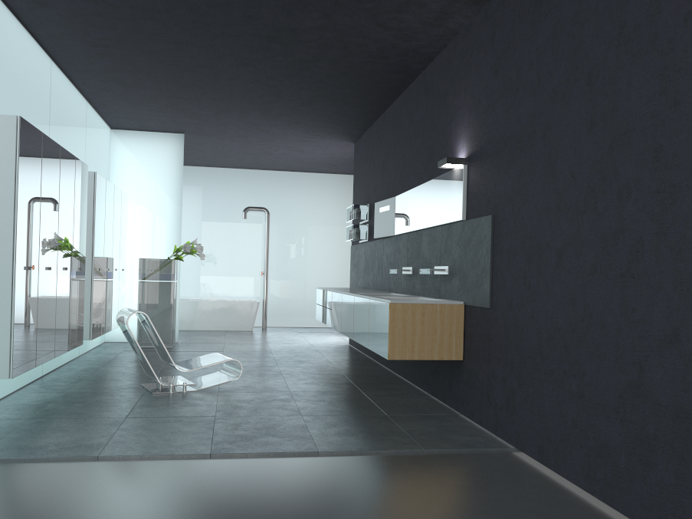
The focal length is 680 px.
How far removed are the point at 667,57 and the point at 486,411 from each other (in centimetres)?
334

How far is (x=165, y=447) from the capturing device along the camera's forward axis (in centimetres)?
501

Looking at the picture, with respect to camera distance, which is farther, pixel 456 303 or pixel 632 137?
pixel 456 303

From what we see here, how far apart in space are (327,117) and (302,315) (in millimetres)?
6772

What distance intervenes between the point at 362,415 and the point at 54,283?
3431mm

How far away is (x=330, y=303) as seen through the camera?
10.1 metres

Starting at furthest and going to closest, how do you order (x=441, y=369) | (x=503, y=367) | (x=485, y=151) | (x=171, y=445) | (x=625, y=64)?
(x=441, y=369)
(x=485, y=151)
(x=503, y=367)
(x=171, y=445)
(x=625, y=64)

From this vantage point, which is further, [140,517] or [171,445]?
[171,445]

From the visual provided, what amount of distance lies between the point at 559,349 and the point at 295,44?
4.54m

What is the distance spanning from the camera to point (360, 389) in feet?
25.6

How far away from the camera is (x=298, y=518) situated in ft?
12.0

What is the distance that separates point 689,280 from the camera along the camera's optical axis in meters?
3.28

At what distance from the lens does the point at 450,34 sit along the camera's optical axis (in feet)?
22.8

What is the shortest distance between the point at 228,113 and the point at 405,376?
5.07 metres

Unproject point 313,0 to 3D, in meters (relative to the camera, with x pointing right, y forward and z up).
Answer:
(-0.30, 6.21, 2.35)

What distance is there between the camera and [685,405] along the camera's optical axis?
3267mm

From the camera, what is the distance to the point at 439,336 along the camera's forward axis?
21.0ft

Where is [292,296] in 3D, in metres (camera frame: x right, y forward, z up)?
(-1.30, 16.46, -0.89)

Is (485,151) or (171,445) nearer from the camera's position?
(171,445)

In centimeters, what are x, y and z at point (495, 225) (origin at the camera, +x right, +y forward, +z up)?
(127, 577, 29)

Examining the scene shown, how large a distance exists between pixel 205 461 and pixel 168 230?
8082 millimetres

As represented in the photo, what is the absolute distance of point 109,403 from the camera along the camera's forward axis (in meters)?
6.60

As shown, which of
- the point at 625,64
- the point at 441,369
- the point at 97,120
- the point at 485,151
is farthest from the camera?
the point at 97,120
